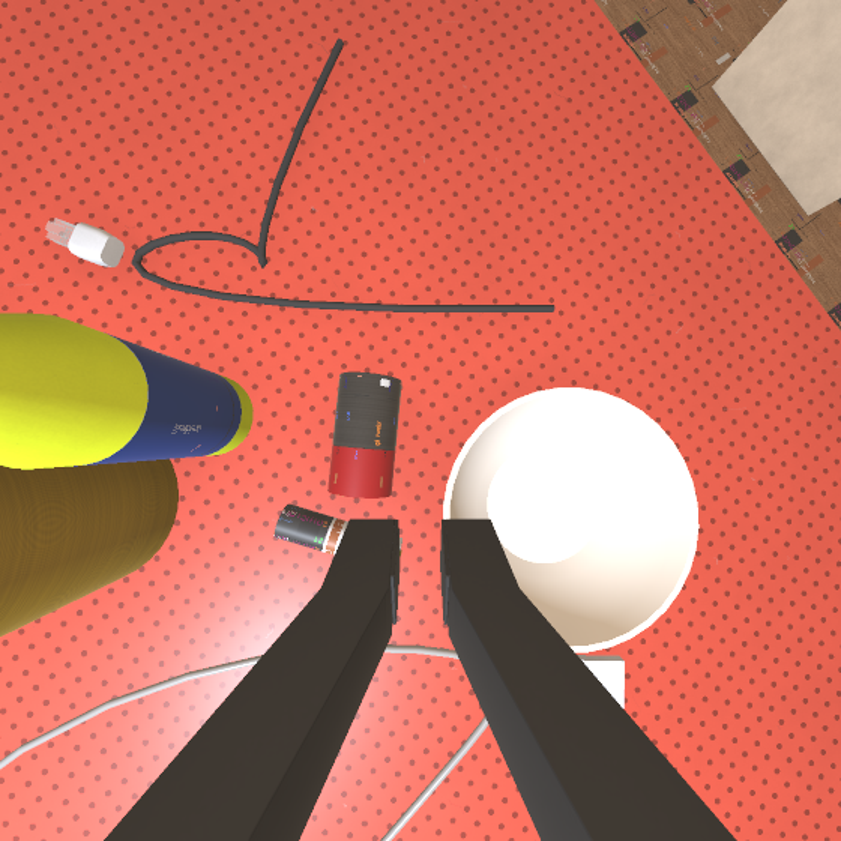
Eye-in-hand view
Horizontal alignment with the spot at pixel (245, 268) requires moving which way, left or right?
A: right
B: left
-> B
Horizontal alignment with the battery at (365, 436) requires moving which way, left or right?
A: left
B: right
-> A
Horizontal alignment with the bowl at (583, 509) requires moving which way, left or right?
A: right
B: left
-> A
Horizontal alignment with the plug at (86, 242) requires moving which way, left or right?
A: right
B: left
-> B
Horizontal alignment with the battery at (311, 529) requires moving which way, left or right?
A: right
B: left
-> B
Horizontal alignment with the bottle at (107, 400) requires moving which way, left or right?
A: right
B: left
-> B
